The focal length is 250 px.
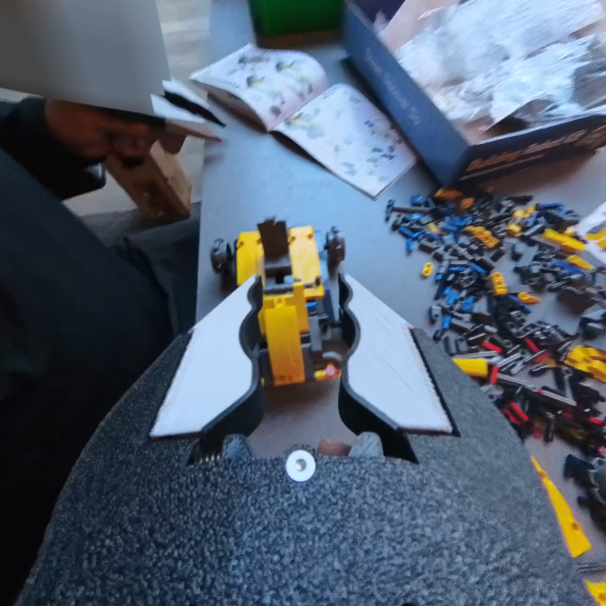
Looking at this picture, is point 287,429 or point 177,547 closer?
point 177,547

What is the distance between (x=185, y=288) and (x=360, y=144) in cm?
31.6

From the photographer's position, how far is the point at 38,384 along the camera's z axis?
19.3 cm

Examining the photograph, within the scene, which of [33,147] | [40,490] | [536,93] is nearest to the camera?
[40,490]

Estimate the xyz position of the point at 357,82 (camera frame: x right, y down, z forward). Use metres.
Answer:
(0.082, -0.332, 0.384)

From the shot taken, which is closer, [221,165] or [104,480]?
[104,480]

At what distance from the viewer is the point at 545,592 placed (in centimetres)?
3.8

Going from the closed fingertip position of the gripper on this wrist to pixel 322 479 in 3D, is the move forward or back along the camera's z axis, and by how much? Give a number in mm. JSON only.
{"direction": "back", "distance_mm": 103}

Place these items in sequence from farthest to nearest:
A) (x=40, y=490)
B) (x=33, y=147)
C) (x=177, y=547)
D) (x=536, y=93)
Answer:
(x=33, y=147) → (x=536, y=93) → (x=40, y=490) → (x=177, y=547)

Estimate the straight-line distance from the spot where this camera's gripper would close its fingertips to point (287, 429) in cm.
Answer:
13.2

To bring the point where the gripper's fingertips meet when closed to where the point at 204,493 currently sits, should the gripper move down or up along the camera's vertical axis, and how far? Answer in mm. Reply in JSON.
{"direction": "down", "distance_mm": 49}

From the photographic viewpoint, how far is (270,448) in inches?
8.07

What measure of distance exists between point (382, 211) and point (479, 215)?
10.3cm

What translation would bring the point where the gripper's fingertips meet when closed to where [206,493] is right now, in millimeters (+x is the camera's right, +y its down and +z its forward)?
(-18, 50, -105)

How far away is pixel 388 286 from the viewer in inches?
10.10

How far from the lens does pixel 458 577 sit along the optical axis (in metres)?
0.039

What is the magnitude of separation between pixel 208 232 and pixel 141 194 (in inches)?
38.16

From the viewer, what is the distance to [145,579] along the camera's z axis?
38 millimetres

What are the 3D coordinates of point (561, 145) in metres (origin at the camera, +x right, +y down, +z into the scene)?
(0.284, -0.173, 0.280)

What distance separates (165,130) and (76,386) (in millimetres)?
286

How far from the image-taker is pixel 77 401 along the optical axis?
0.723 ft

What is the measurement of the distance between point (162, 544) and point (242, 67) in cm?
52.7

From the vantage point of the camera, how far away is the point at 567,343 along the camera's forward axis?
0.221 metres

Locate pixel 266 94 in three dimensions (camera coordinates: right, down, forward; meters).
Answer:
(-0.050, -0.281, 0.343)

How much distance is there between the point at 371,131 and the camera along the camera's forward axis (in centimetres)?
33.9

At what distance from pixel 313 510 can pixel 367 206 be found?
0.300 meters

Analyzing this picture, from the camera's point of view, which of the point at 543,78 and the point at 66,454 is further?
the point at 543,78
